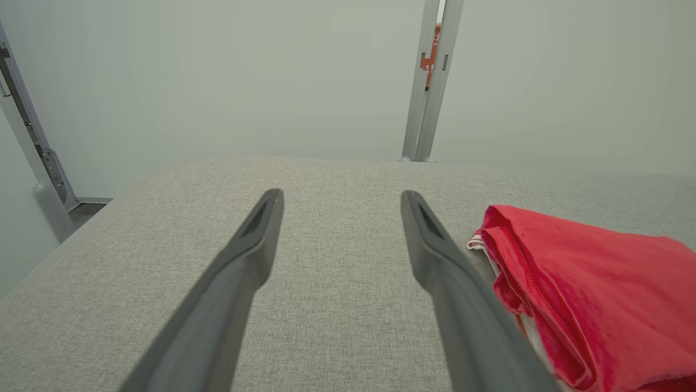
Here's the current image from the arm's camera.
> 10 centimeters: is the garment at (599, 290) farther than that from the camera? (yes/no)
Yes
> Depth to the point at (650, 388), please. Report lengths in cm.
That's 18.0 centimeters.
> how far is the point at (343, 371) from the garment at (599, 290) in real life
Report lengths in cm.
Approximately 18.6 centimeters.
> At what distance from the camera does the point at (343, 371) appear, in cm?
Estimated at 20.1 centimeters.
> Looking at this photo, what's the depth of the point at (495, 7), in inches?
Estimated at 24.8 inches.
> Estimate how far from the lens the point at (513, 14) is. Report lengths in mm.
Depth: 637 millimeters.
